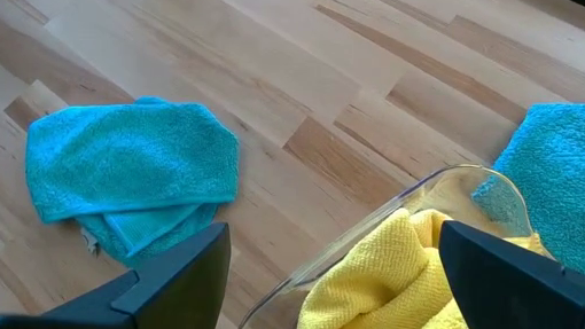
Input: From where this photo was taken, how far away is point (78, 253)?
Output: 0.313 m.
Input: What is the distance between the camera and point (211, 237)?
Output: 0.092 m.
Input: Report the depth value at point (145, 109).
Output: 0.324 m.
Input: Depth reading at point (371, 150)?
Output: 0.313 m.
